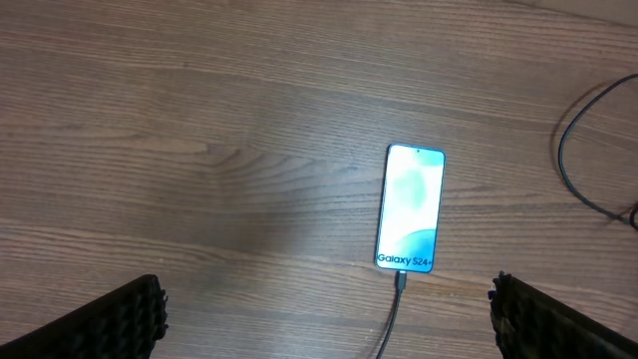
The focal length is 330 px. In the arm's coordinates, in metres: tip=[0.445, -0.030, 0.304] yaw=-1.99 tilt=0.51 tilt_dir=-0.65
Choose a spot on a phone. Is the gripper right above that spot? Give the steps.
Phone: at (415, 165)
Where the gripper would land: (286, 217)
Offset right in the image ~ 0.161 m
Offset up in the image ~ 0.068 m
Image right, in the arm's axes = (cos(yaw), sin(yaw)) = (cos(-1.99), sin(-1.99)) = (-0.407, -0.913)
Image up, in the arm's axes = (-sin(yaw), cos(yaw)) = (0.913, -0.407)
Move = offset right * image right + offset up * image up = 0.161 * (-0.407, -0.913) + 0.068 * (0.913, -0.407) = (-0.003, -0.175) m
Goal = tip + move = (0.445, -0.030) + (-0.003, -0.175) = (0.442, -0.205) m
Distance to move = sqrt((-0.003)**2 + (-0.175)**2) = 0.175 m
Lined up (within 0.02 m)? 0.175 >= 0.02, so no
